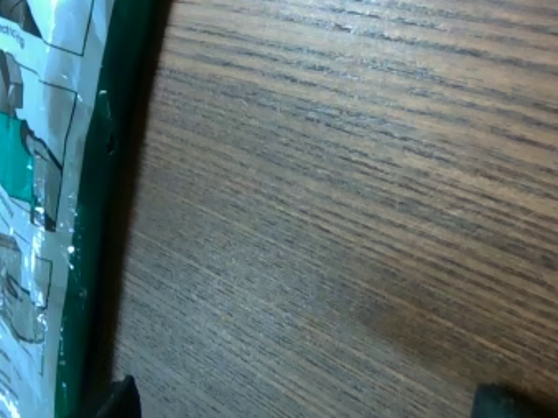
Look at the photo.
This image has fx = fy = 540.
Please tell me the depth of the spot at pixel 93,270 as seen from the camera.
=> 153 mm
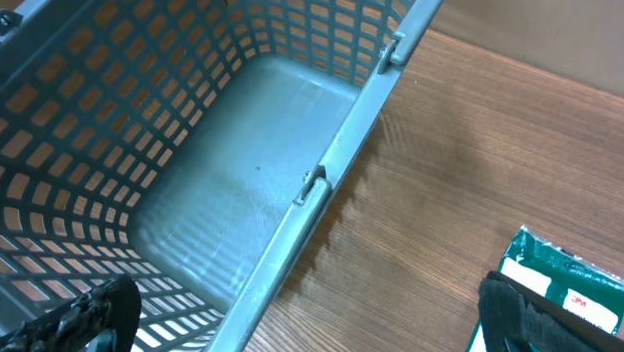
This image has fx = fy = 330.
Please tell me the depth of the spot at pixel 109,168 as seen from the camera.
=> 382 mm
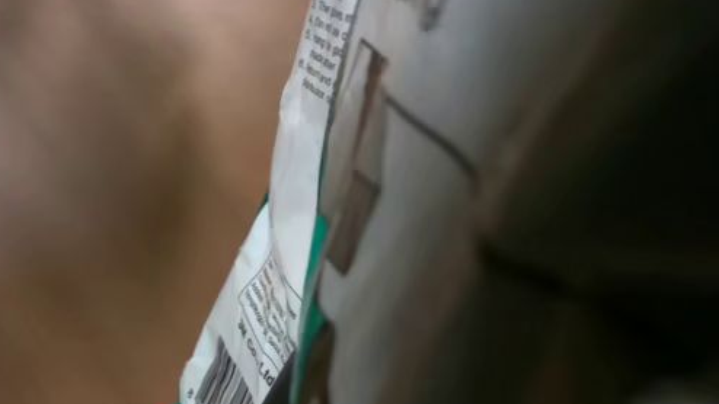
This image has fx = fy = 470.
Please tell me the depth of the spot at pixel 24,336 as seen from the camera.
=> 249 mm
